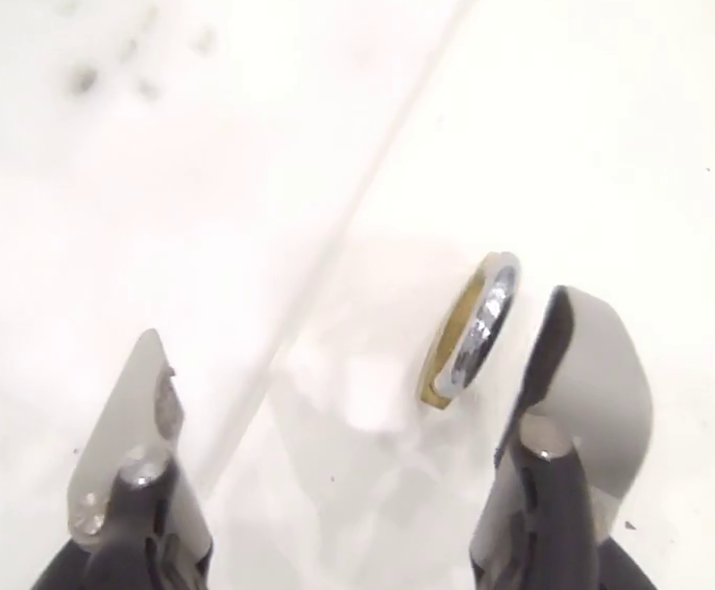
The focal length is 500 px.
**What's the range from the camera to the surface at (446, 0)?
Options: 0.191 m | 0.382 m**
0.191 m

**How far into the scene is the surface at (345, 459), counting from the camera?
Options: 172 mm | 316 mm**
172 mm

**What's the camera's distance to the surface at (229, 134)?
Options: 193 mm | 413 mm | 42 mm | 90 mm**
193 mm

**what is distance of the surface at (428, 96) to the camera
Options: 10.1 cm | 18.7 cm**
18.7 cm

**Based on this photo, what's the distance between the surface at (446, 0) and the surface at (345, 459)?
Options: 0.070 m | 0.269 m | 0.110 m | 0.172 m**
0.172 m

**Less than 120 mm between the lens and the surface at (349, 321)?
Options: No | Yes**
No

